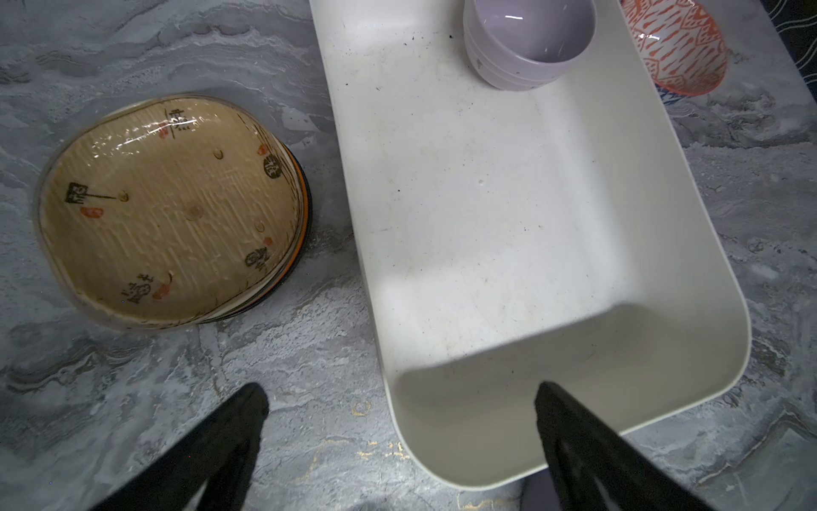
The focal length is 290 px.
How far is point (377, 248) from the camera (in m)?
0.24
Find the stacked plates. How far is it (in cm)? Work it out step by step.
Position in the image: (169, 211)
Endpoints: (129, 106), (218, 319)
Size in pixels = sqrt((218 - 129)**2 + (319 - 106)**2) = 231 px
Physical size ~ 15.1 cm
Distance = focal length * physical size / size in pixels = 290 * 15.1 / 231 = 19.0 cm
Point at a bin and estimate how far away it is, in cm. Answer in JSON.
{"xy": [486, 199], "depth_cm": 26.9}
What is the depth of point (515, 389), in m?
0.23
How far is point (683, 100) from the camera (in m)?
0.34
